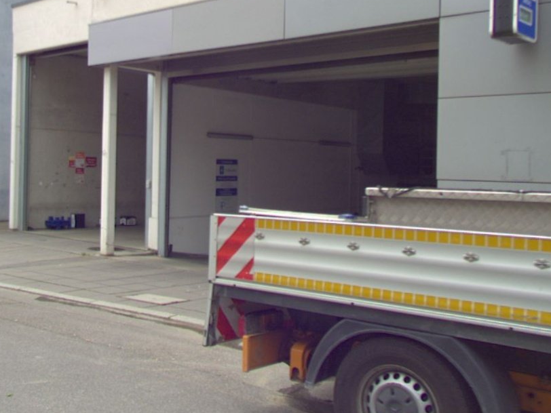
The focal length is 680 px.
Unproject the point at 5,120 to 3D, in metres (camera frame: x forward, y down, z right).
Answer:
(19.81, -2.55, -8.31)

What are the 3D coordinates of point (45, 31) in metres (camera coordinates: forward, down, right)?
(15.93, -4.20, -5.69)

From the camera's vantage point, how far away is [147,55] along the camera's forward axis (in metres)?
11.5

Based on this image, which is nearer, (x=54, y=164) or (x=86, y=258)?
(x=86, y=258)

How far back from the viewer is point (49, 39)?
15843mm

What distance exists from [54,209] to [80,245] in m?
3.81

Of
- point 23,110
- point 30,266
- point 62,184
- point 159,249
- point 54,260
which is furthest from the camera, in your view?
point 62,184

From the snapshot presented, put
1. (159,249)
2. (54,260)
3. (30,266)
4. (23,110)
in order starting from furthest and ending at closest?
(23,110) > (159,249) > (54,260) > (30,266)

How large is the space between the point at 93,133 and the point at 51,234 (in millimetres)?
3373

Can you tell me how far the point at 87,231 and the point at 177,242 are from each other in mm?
5169

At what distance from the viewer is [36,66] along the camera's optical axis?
17.1 meters

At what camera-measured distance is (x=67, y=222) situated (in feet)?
58.7

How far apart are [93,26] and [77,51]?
113cm

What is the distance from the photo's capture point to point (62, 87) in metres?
17.8

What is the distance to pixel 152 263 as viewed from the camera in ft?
40.2

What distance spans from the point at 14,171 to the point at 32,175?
11.0 feet

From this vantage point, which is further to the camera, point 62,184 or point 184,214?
point 62,184

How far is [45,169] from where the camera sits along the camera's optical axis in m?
17.6

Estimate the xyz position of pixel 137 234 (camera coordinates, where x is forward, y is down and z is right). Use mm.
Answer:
(17800, 730, -3691)

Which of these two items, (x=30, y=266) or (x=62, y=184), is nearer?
(x=30, y=266)

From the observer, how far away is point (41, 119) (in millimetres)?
17379

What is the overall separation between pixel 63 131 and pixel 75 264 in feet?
23.7

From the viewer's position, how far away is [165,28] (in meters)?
11.3
